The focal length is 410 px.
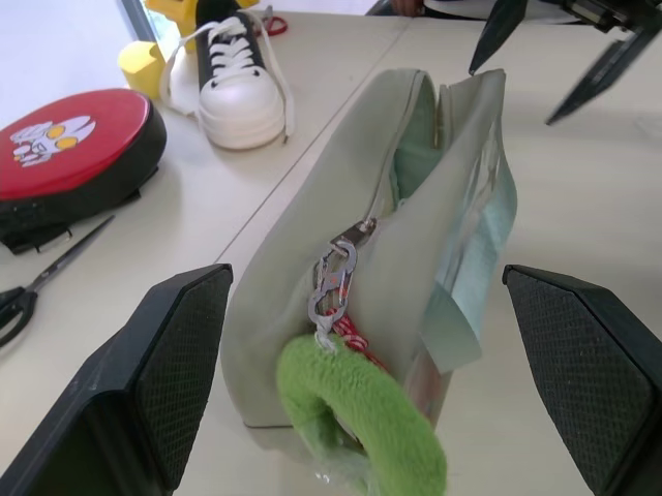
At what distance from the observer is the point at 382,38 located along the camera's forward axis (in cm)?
66.6

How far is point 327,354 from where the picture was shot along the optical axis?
13.2 centimetres

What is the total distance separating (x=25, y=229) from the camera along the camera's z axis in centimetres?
41.2

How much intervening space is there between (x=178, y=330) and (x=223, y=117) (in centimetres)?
44.2

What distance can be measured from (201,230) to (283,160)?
5.03 inches

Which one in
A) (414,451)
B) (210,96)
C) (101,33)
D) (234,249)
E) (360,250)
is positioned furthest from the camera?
(101,33)

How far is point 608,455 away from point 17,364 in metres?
0.41

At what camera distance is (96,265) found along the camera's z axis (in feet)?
1.32

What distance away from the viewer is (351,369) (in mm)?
128

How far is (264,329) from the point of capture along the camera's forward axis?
15.6cm

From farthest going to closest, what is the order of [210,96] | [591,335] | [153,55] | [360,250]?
1. [153,55]
2. [210,96]
3. [360,250]
4. [591,335]

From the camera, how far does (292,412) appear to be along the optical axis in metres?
0.15

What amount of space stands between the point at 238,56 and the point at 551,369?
0.51 m

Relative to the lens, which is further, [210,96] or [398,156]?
[210,96]

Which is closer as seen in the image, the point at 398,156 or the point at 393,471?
the point at 393,471

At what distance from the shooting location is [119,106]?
1.523ft

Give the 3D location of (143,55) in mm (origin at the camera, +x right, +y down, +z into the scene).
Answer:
(-278, -296, 605)

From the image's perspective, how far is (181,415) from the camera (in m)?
0.07

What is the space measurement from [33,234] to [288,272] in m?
0.39

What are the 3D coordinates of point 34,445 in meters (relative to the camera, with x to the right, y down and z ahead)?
(-0.038, 0.025, 0.053)

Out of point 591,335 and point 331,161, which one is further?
point 331,161

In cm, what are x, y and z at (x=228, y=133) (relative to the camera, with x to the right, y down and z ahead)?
(-11.8, -13.8, 47.3)

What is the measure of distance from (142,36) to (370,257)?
38.17 inches
